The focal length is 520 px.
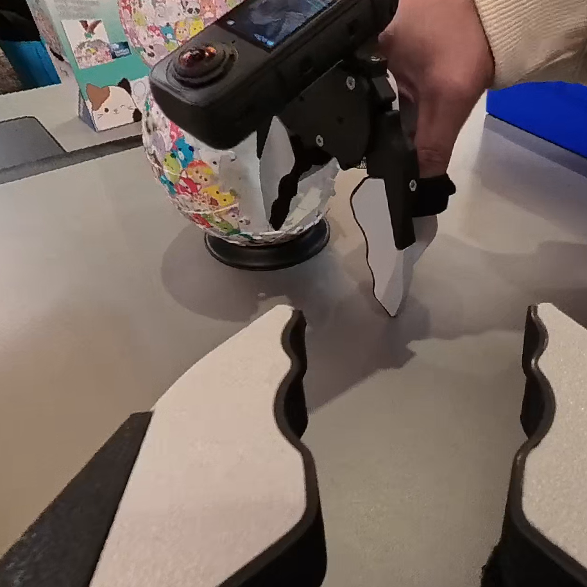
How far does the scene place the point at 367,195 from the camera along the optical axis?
11.57 inches

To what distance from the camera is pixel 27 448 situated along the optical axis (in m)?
0.292

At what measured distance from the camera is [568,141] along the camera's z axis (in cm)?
47.1

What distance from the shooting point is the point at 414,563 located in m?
0.212

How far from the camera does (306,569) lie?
0.070 m

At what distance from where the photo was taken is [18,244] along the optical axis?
16.98 inches

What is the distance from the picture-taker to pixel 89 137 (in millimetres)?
553

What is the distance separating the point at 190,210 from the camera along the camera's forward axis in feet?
1.146
